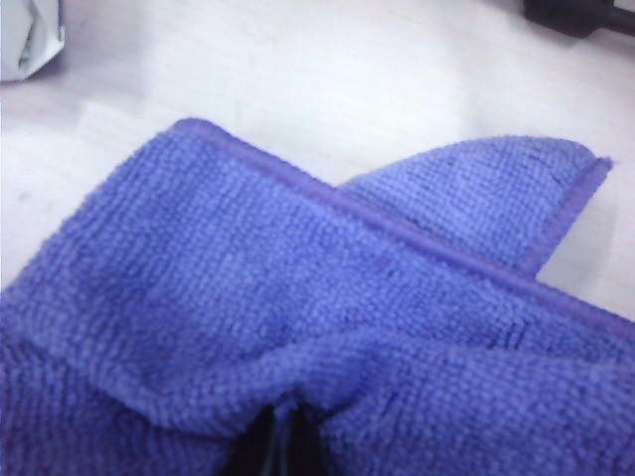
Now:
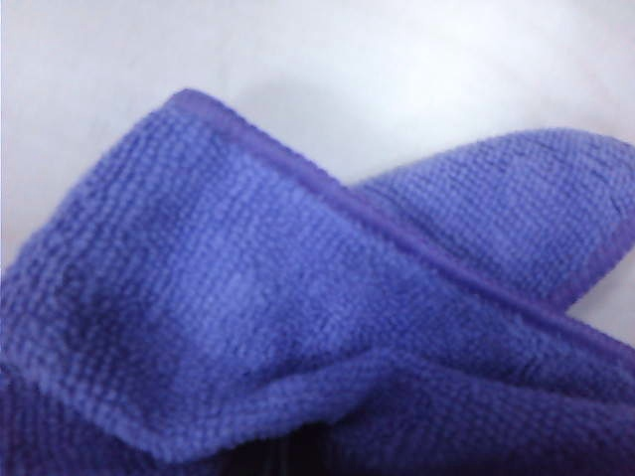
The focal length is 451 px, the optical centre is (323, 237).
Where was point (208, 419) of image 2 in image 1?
moved
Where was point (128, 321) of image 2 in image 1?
moved
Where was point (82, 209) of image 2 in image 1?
moved
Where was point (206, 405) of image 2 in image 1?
moved
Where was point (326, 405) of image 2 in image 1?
moved
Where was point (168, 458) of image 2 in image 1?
moved
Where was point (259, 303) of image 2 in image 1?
moved
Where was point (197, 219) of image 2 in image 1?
moved
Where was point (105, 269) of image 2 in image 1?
moved
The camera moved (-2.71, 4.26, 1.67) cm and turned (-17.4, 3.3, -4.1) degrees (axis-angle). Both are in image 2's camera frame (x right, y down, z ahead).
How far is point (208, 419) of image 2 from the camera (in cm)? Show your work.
In image 1: it moved, so can't triangulate
Depth ~ 8.1 cm
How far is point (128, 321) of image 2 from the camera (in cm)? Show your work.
In image 1: it moved, so can't triangulate
Depth ~ 8.8 cm
